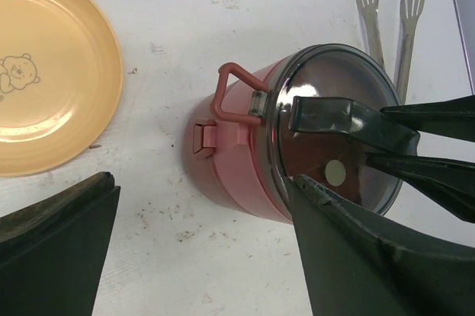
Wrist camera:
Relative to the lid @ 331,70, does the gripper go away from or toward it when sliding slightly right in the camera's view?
Toward.
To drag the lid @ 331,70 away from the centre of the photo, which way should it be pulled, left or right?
Right.
